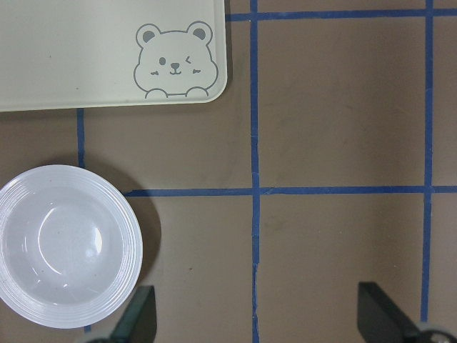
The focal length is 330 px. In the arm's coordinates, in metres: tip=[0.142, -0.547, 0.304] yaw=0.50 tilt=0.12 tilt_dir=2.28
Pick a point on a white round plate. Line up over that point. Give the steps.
White round plate: at (72, 243)
Going straight down, the gripper lands at: (245, 214)
Gap right in the picture ≈ -0.246 m
Gap up in the picture ≈ -0.035 m
Picture right, in the arm's axes = (cos(yaw), sin(yaw)) = (cos(0.50), sin(0.50)) = (0.878, 0.479)
Picture up, in the arm's axes = (-sin(yaw), cos(yaw)) = (-0.479, 0.878)
Move = gap right · picture right + gap up · picture up = -0.246 · (0.878, 0.479) + (-0.035) · (-0.479, 0.878) = (-0.199, -0.149) m
Target = tip + move = (0.142, -0.547) + (-0.199, -0.149) = (-0.057, -0.696) m
Distance to move = √((-0.199)² + (-0.149)²) = 0.249 m
Already lined up (within 0.02 m)? 0.249 ≥ 0.02, so no
